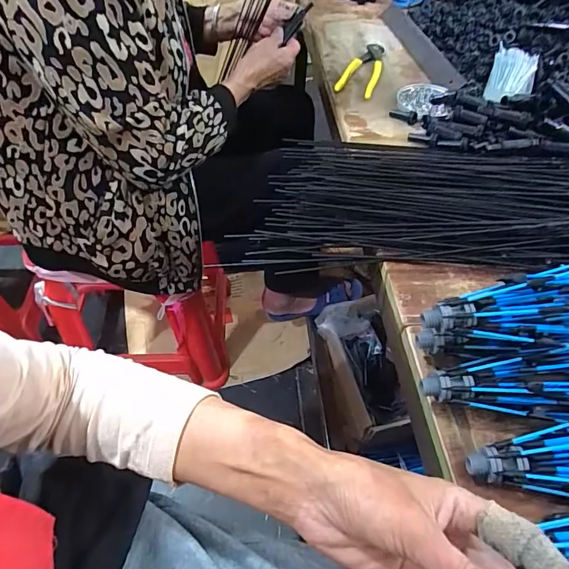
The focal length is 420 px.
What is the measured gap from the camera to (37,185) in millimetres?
617

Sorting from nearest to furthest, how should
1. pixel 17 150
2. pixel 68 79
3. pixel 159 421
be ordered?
pixel 159 421, pixel 68 79, pixel 17 150

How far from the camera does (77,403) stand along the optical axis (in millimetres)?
327

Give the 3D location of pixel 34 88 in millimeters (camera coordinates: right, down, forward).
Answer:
(-310, -243, 522)

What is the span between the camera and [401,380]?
966 mm

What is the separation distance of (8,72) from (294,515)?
57.8cm

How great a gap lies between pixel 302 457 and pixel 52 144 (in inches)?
21.36

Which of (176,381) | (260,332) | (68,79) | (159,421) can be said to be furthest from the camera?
(260,332)

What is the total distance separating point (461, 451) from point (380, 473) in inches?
4.48

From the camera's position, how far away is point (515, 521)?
233mm

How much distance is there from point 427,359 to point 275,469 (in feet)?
0.586

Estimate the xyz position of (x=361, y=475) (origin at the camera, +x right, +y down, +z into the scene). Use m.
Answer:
(0.044, 0.110, 0.243)

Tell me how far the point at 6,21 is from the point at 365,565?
1.943 feet

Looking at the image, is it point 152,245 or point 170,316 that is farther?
point 170,316

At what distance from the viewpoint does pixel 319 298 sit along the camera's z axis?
1050 millimetres

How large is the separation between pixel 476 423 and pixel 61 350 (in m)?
0.348

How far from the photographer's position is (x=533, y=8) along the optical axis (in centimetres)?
73.6

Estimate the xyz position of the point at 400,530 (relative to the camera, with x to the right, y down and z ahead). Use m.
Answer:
(0.061, 0.129, 0.221)

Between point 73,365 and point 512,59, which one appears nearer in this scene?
point 73,365

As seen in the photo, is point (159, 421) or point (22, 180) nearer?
point (159, 421)

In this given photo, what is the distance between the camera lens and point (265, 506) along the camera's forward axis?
0.874 ft

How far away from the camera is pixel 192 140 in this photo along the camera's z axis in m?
0.586

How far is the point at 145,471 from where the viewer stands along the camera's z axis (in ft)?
1.022
